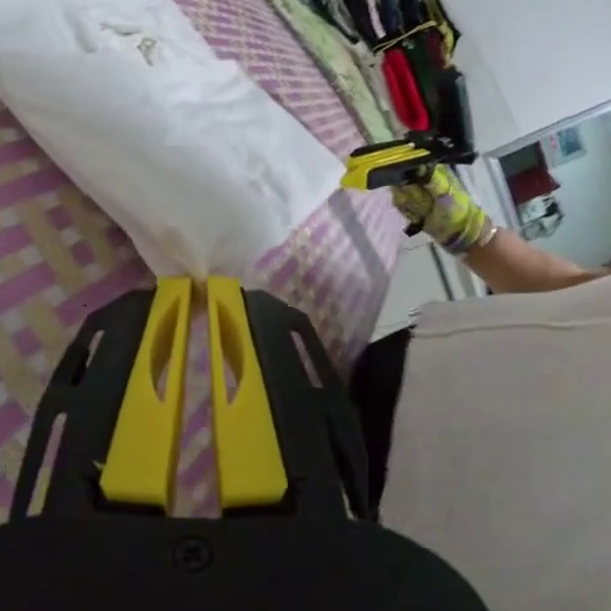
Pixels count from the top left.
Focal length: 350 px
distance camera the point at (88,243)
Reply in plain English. The depth is 17.8 cm.
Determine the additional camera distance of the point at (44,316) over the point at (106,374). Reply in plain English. 7.3 cm, approximately.
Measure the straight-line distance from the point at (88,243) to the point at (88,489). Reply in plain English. Estimated: 16.9 cm.
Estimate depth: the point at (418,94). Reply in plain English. It's roughly 75.3 cm from the lens.
